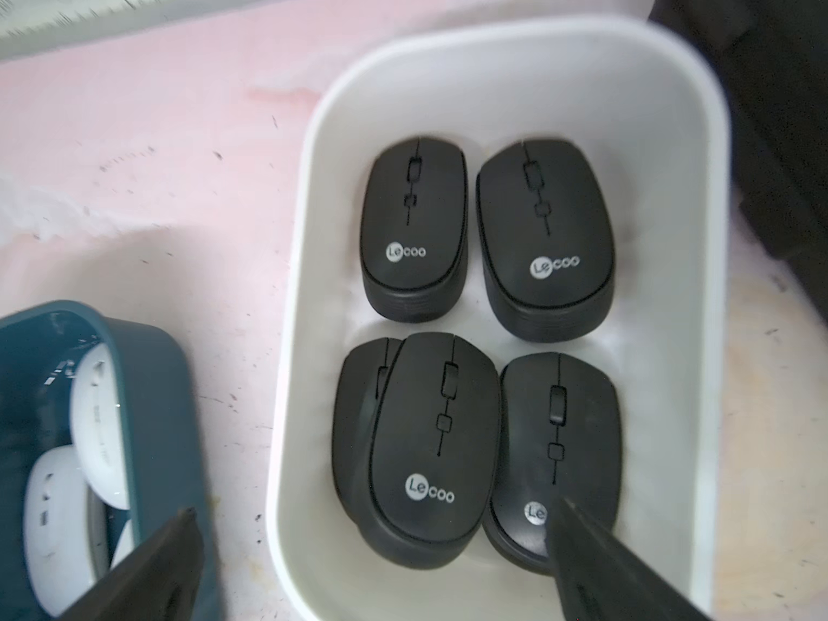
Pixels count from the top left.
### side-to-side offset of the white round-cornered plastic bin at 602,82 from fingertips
Right: 98mm

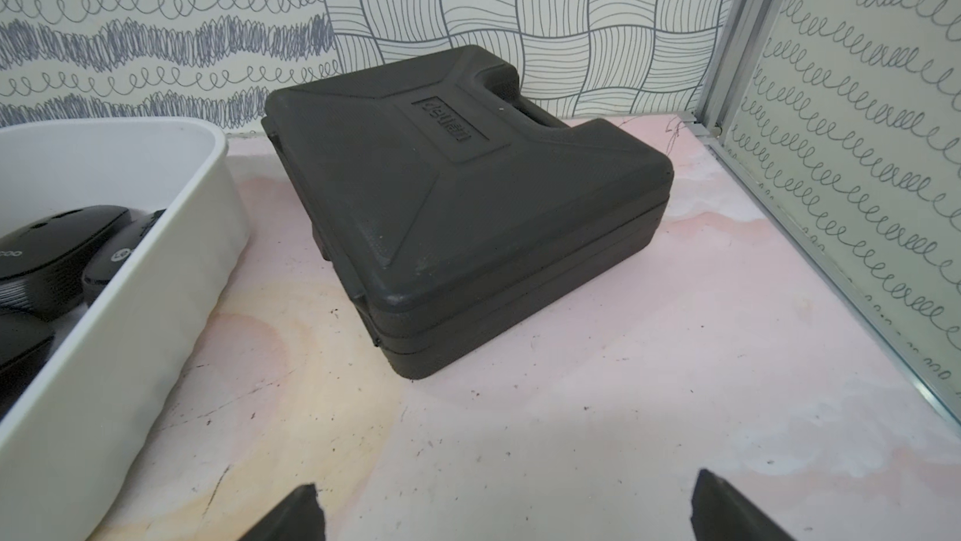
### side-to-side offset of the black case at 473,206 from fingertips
Left: 17mm

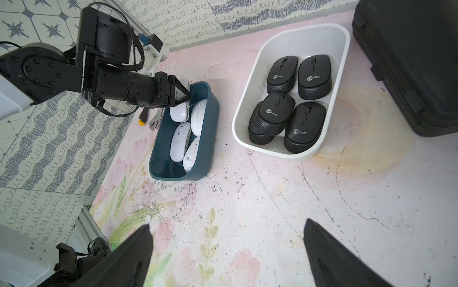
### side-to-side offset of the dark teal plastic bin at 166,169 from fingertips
Left: 168mm

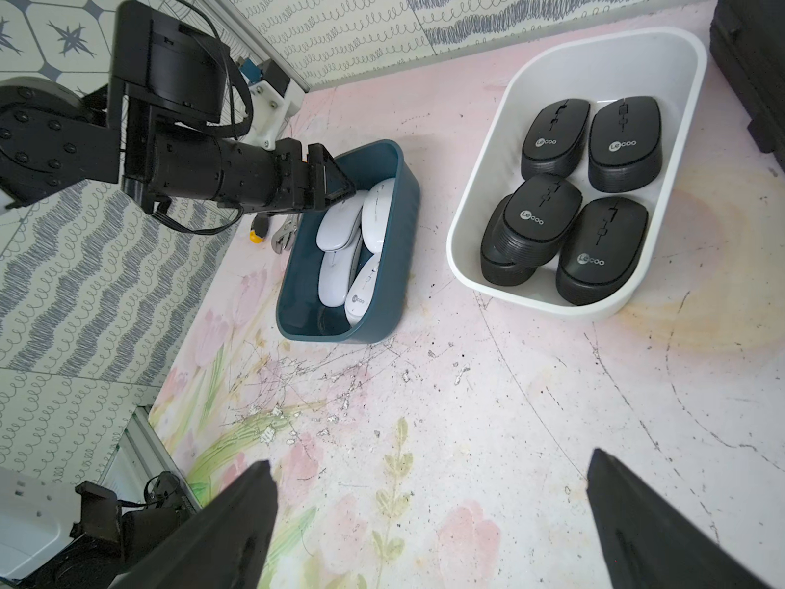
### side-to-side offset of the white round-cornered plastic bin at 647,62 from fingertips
Right: 192mm

